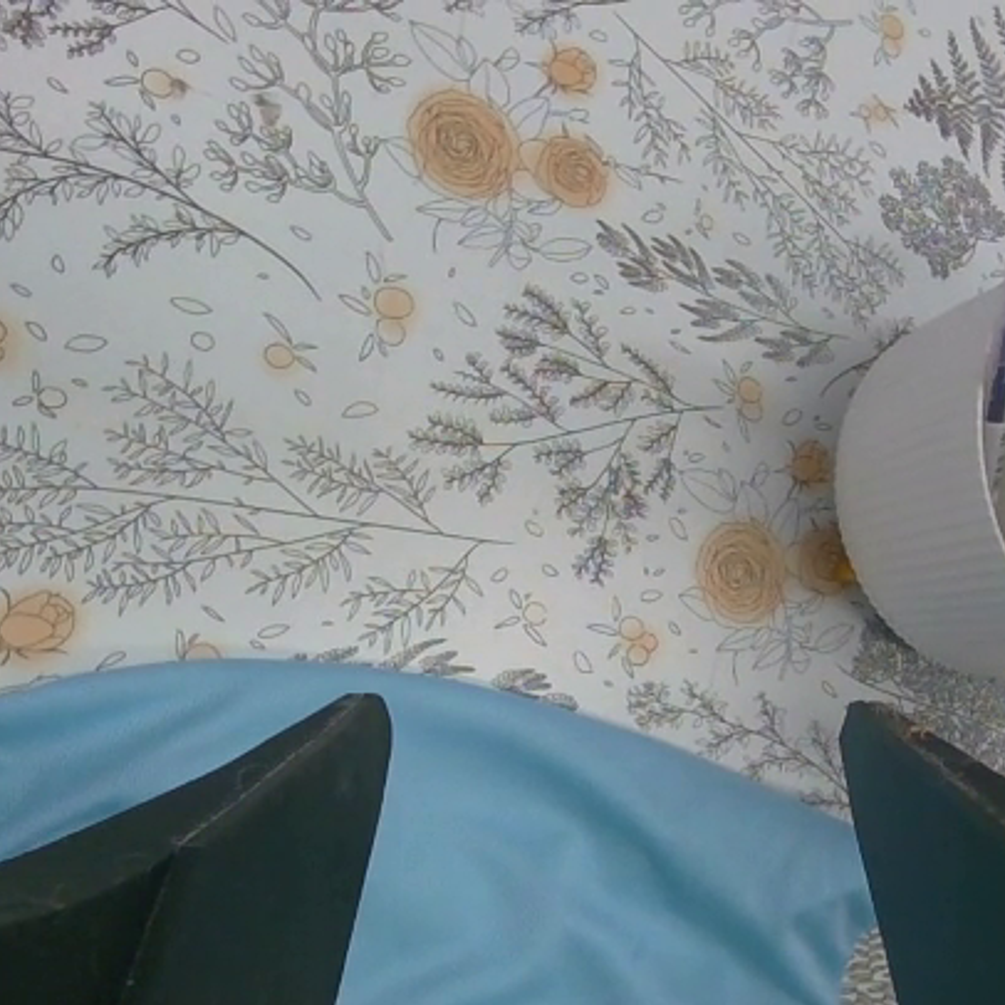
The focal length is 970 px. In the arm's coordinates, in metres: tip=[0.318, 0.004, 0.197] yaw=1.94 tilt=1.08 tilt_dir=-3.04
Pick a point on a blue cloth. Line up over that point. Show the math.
Blue cloth: pixel (570, 969)
Where the gripper would land: (368, 731)
Offset right in the picture ≈ 0.063 m
Offset up in the picture ≈ -0.075 m
Picture right, in the arm's axes = (cos(yaw), sin(yaw)) = (cos(1.94), sin(1.94)) = (-0.361, 0.933)
Picture up, in the arm's axes = (-sin(yaw), cos(yaw)) = (-0.933, -0.361)
Move = offset right × picture right + offset up × picture up = 0.063 × (-0.361, 0.933) + (-0.075) × (-0.933, -0.361) = (0.047, 0.086) m
New position = tip + move = (0.318, 0.004) + (0.047, 0.086) = (0.365, 0.090) m
Distance to move = √(0.047² + 0.086²) = 0.098 m
Lined up before moving (within 0.02 m)? 0.098 ≥ 0.02, so no
